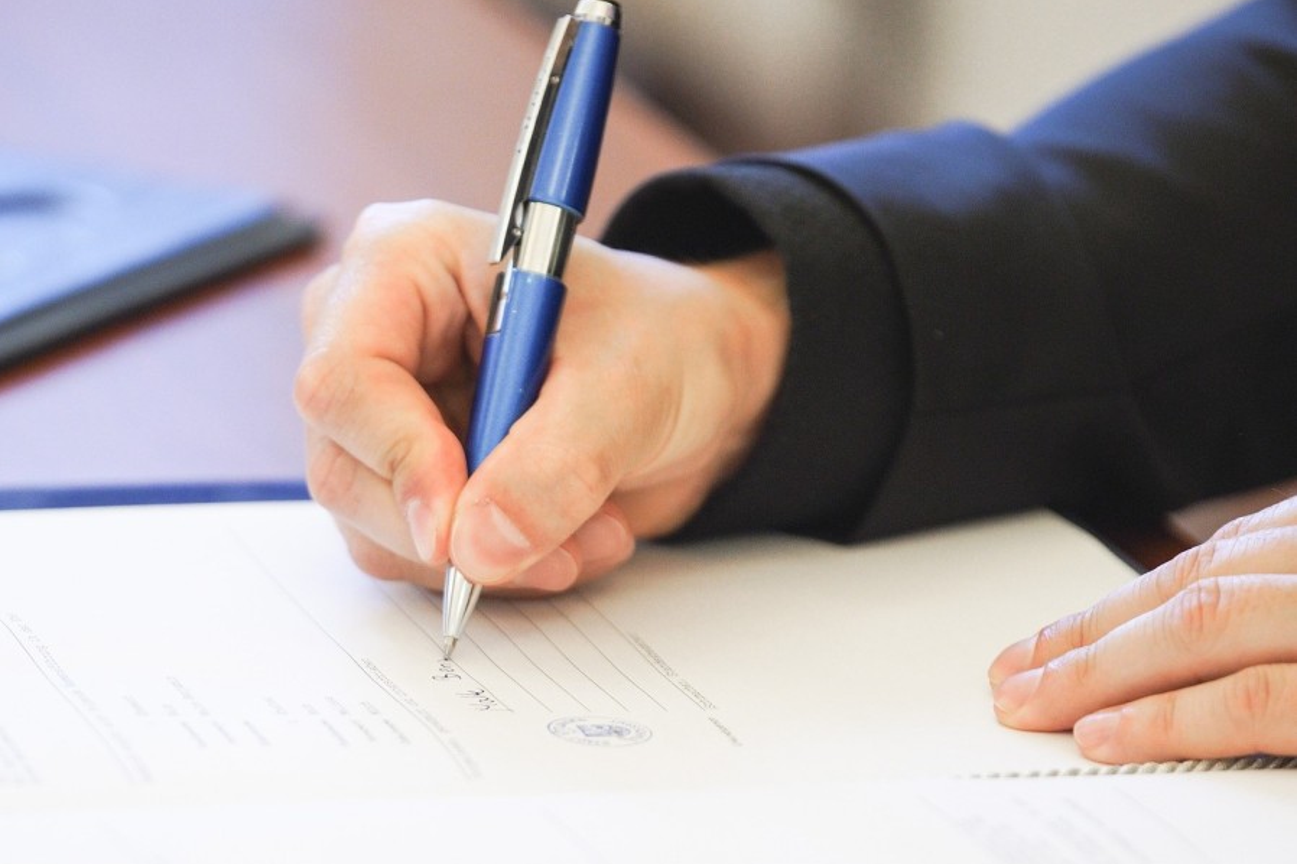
<question>What is the distance between the blue ballpoint pen @ (536, 243) and the spot at pixel (810, 603), measured point to point?</question>
<answer>About 3.6 inches</answer>
<question>depth from camera for the pen clip @ (532, 137)</question>
<answer>About 21.5 inches</answer>
<question>Check which of the spot at pixel (1143, 470) and the document page @ (358, 661) is farther from the camera.</question>
<answer>The spot at pixel (1143, 470)</answer>
